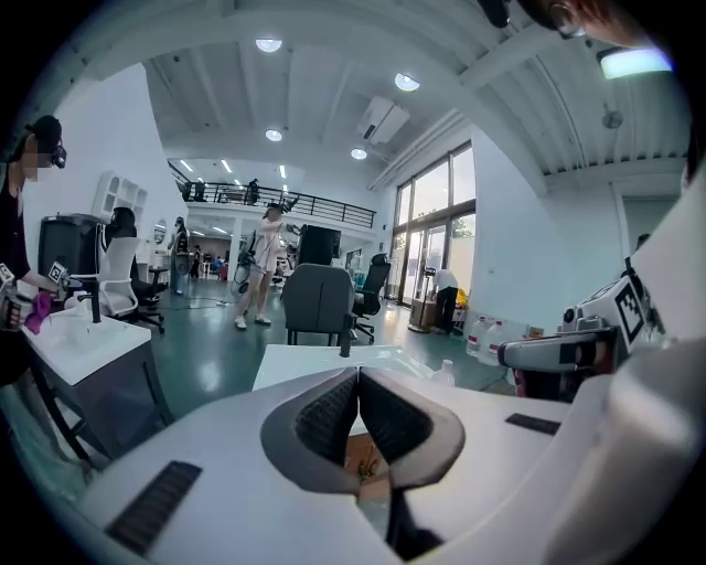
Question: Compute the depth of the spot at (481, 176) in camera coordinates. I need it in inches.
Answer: Estimated at 95.4 in.

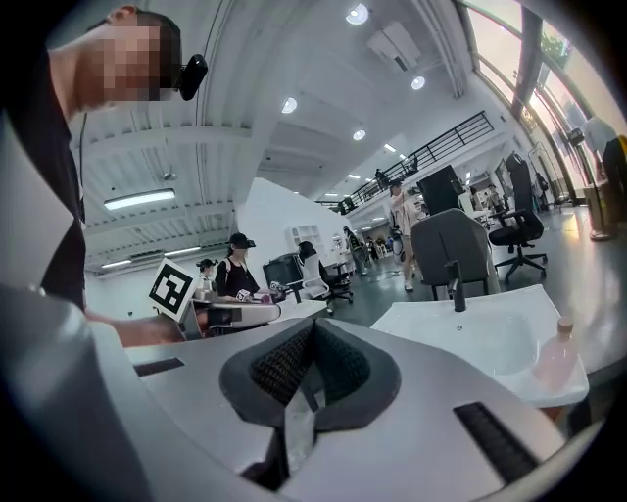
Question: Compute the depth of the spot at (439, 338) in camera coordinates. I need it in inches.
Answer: Estimated at 12.4 in.

